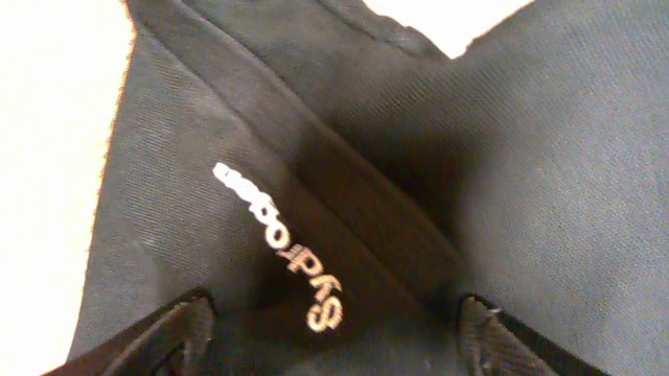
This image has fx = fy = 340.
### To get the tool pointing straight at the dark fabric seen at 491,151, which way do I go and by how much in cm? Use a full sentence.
Aligning the claw with the dark fabric seen at 491,151 in the gripper's frame takes 4.4 cm to the right and 4.0 cm up.

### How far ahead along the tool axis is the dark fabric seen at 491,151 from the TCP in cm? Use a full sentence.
In the pointing direction, the distance still to close between the jaws and the dark fabric seen at 491,151 is 1.8 cm.

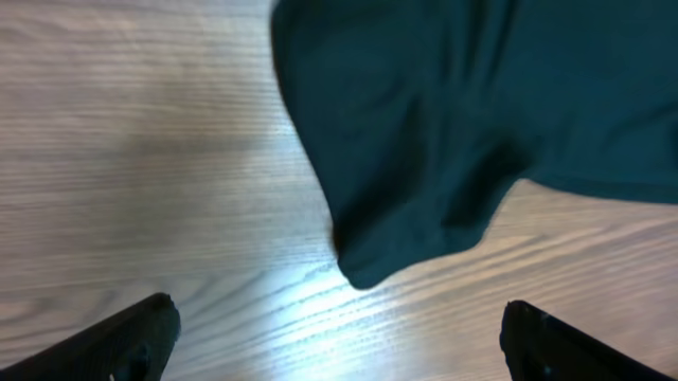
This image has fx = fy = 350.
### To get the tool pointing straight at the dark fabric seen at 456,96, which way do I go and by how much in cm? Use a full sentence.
Aligning the claw with the dark fabric seen at 456,96 in the gripper's frame takes 8.1 cm to the right and 2.6 cm up.

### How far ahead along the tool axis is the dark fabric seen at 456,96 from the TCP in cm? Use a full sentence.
In the pointing direction, the distance still to close between the jaws and the dark fabric seen at 456,96 is 17.2 cm.

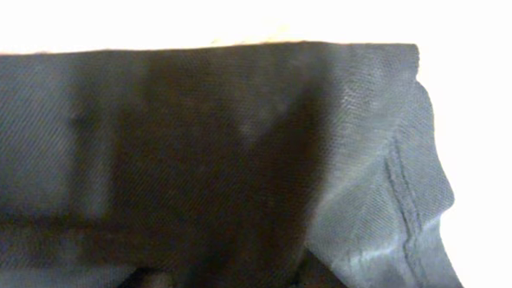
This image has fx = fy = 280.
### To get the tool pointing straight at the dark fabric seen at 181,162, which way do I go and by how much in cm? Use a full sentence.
Aligning the claw with the dark fabric seen at 181,162 in the gripper's frame takes 1.8 cm to the left and 2.4 cm up.

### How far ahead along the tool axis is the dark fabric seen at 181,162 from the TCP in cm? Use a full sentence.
In the pointing direction, the distance still to close between the jaws and the dark fabric seen at 181,162 is 1.7 cm.

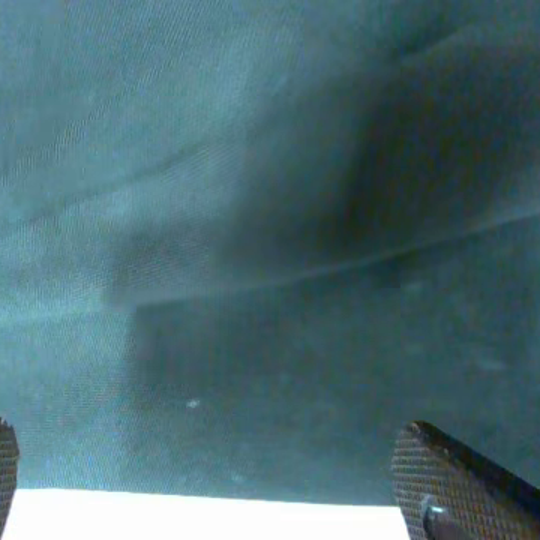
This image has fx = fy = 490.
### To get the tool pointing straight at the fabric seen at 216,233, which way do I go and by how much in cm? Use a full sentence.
Aligning the claw with the fabric in the gripper's frame takes 0.3 cm to the right and 2.3 cm up.

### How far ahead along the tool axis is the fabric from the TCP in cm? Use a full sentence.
In the pointing direction, the distance still to close between the jaws and the fabric is 5.7 cm.

